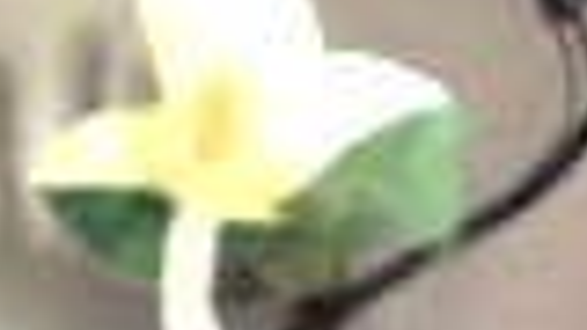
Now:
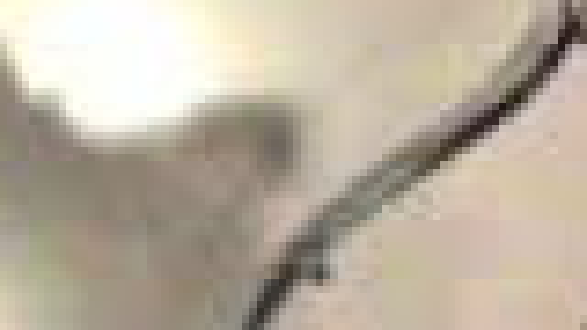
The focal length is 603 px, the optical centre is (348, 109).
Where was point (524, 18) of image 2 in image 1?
[553, 110]
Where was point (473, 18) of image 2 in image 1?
[506, 106]
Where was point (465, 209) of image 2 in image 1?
[488, 303]
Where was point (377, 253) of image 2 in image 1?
out of view
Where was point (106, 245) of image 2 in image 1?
[102, 295]
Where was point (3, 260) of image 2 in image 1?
out of view
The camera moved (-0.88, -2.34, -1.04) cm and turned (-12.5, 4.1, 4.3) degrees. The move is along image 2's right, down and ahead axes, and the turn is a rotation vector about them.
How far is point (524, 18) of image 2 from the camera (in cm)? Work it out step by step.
Match in image 1: (553, 110)
Lens distortion: too large to triangulate
Estimated depth ~ 30.8 cm
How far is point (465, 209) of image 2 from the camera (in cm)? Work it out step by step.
Match in image 1: (488, 303)
Lens distortion: too large to triangulate
Estimated depth ~ 29.3 cm
